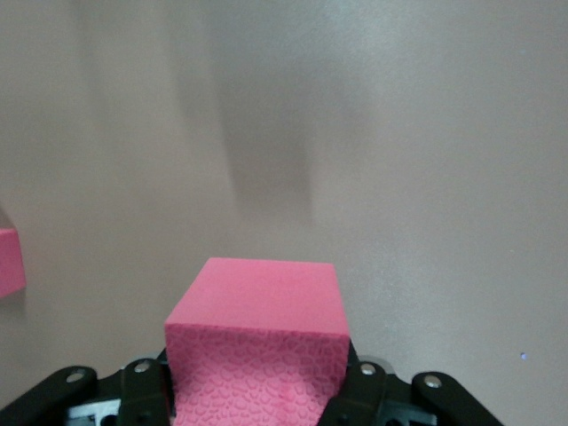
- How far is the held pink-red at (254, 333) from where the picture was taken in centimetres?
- 11.0cm
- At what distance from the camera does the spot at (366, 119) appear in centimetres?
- 26.3cm
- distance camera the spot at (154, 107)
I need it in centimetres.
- 28.9cm
